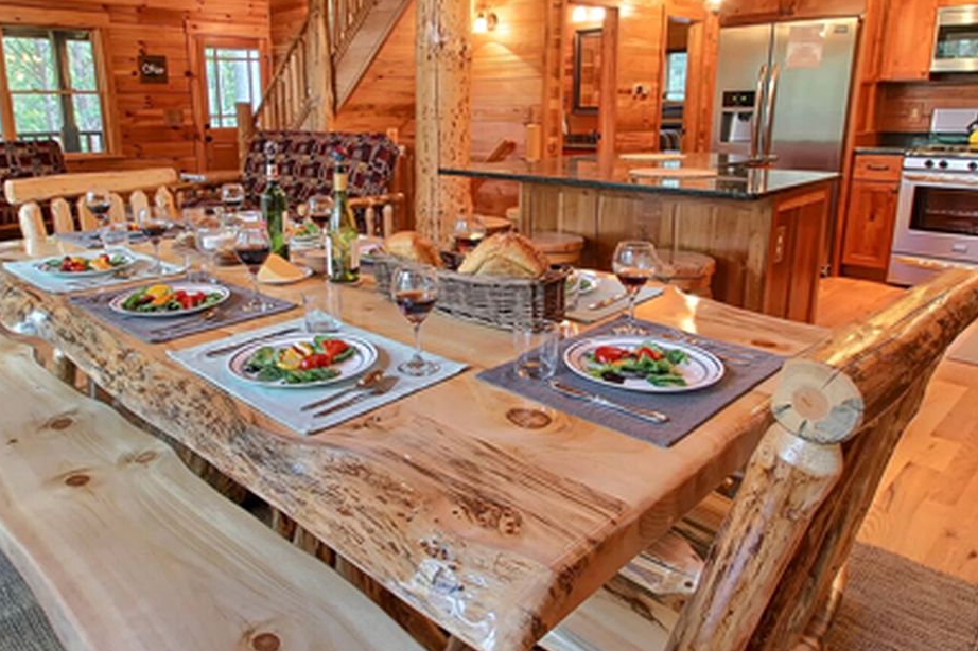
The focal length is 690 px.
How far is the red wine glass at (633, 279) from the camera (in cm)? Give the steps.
Edge pixels: (632, 239), (632, 320)
Actual span ≈ 15.6 cm
Span in the image = 320 - 239 = 81 px
Depth = focal length · actual span / span in the image = 690 · 15.6 / 81 = 132.9 cm
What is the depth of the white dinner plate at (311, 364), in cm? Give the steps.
Edge pixels: (229, 368), (377, 353)
Actual span ≈ 25.8 cm
Span in the image = √((377 - 229)² + (368 - 353)²) = 149 px
Depth = focal length · actual span / span in the image = 690 · 25.8 / 149 = 119.5 cm
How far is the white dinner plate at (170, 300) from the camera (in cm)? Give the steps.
Edge pixels: (111, 300), (227, 300)
Actual span ≈ 25.8 cm
Span in the image = 227 - 111 = 116 px
Depth = focal length · actual span / span in the image = 690 · 25.8 / 116 = 153.5 cm
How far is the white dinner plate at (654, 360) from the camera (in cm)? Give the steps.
Edge pixels: (563, 353), (726, 372)
Actual span ≈ 28.2 cm
Span in the image = √((726 - 563)² + (372 - 353)²) = 164 px
Depth = focal length · actual span / span in the image = 690 · 28.2 / 164 = 118.6 cm
